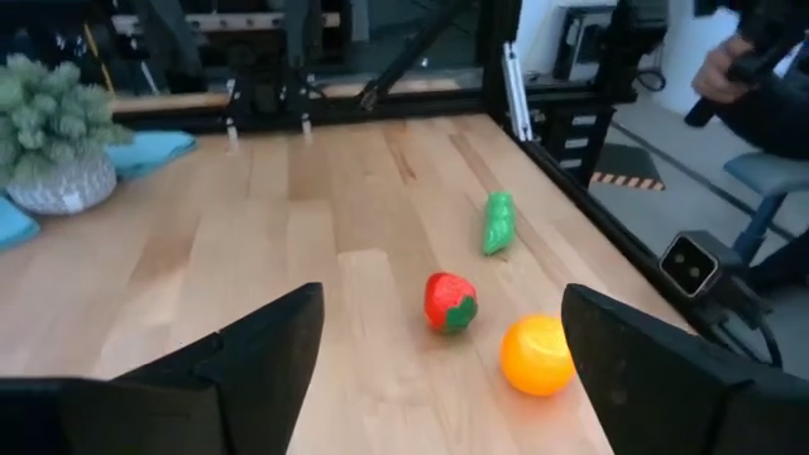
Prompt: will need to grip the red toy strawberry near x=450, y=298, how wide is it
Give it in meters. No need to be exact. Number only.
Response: 0.04

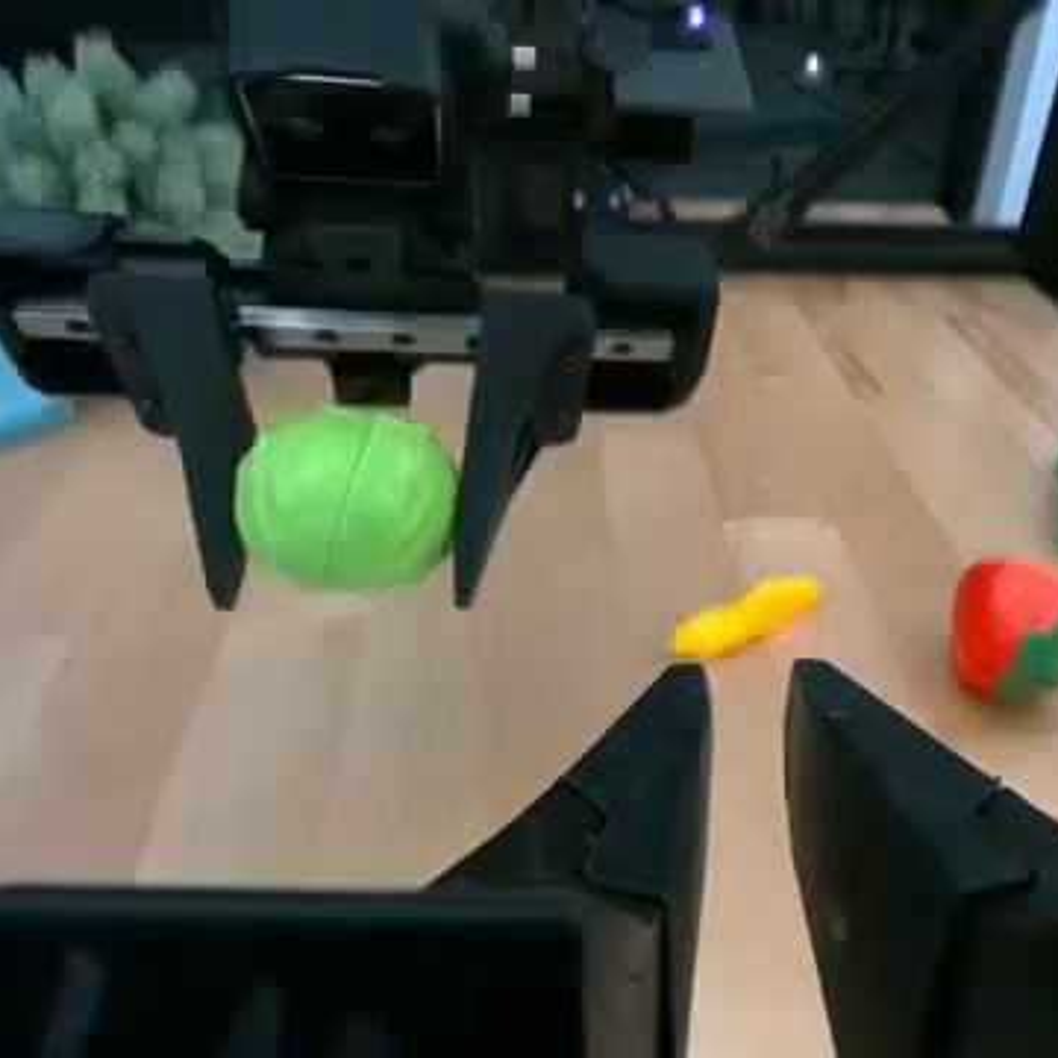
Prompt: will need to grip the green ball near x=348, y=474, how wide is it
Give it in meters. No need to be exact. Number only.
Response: 0.05

